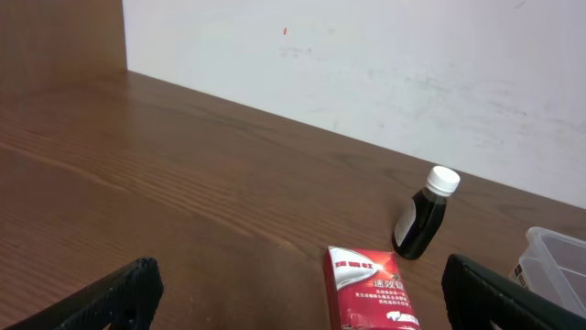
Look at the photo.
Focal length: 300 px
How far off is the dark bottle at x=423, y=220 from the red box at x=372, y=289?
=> around 4.4 in
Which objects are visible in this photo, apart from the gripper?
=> A dark bottle, a red package and a clear plastic container are visible on a brown surface.
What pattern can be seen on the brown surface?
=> The brown surface shows a streaked wood-grain pattern.
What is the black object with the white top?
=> It is a bottle with a white cap.
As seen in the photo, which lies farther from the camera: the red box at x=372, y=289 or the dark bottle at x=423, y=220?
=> the dark bottle
